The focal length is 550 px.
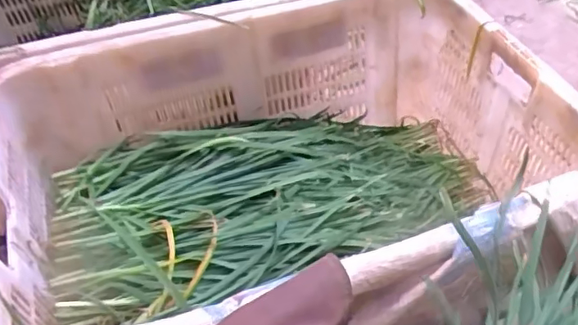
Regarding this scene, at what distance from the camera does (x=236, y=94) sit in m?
0.898

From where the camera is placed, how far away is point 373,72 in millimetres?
945

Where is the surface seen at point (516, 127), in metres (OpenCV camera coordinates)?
(0.325, -0.050, 0.749)

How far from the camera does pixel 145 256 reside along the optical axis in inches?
26.44

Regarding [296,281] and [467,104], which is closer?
[296,281]

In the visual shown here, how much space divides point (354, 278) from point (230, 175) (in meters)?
0.336

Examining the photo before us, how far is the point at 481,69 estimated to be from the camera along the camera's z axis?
81.4 centimetres

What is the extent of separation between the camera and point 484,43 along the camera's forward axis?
0.782 m

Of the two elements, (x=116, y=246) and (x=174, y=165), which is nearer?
(x=116, y=246)

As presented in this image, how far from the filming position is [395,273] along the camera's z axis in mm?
503

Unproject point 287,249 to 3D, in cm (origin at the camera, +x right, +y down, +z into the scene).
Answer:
(0.2, 10.9, 69.8)

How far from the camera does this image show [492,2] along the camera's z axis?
148.9 cm

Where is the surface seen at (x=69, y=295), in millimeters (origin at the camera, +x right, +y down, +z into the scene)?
(-229, 142, 633)

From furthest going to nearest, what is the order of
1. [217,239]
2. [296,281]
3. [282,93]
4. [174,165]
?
[282,93]
[174,165]
[217,239]
[296,281]

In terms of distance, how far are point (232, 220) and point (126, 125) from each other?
0.250m

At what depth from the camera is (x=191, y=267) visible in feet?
2.188

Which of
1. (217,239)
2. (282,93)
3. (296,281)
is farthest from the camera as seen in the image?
(282,93)

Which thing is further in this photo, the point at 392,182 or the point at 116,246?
the point at 392,182

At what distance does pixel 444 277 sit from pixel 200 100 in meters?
0.506

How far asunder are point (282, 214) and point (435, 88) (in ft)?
1.287

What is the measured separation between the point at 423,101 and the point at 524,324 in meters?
0.628

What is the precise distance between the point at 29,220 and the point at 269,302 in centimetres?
40.0

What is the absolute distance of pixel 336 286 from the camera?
43.7 cm
